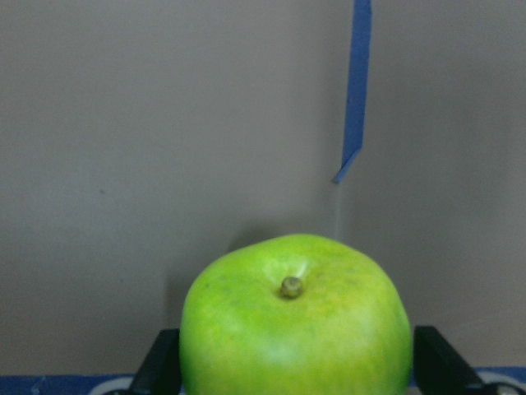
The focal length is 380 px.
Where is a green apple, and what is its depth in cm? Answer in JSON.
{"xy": [294, 314], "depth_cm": 12.4}
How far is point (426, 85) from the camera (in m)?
0.192
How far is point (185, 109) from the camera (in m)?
0.175
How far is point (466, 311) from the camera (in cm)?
20.2
